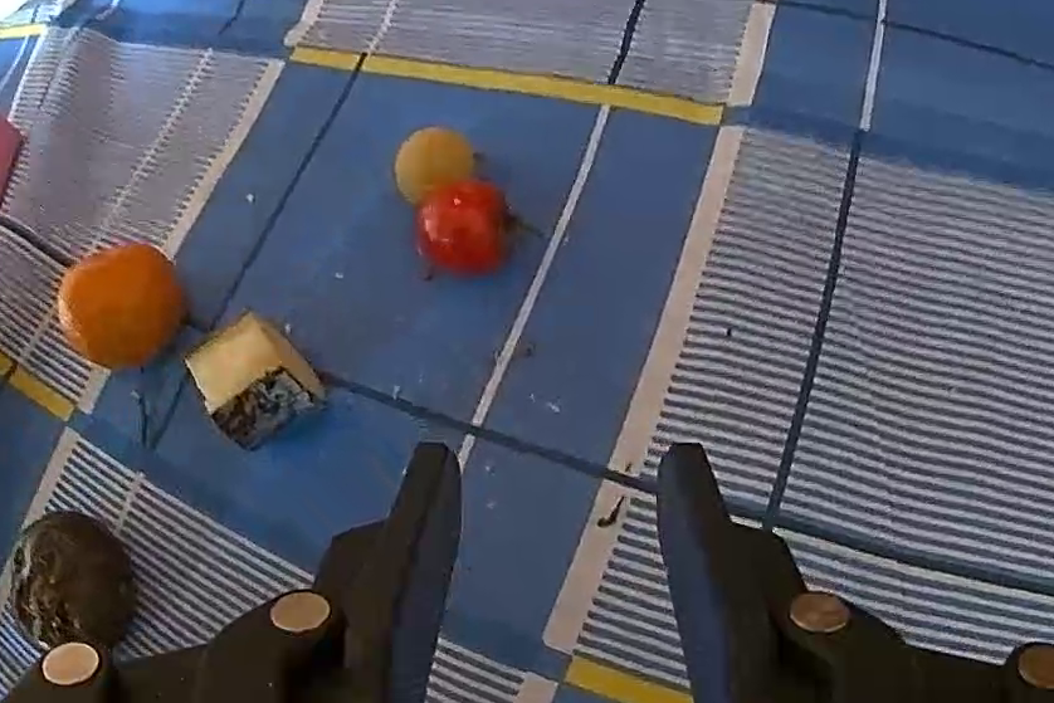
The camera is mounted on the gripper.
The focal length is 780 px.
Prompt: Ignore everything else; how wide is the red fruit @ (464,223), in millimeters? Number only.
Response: 25

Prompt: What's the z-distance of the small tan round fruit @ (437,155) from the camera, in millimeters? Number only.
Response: 219

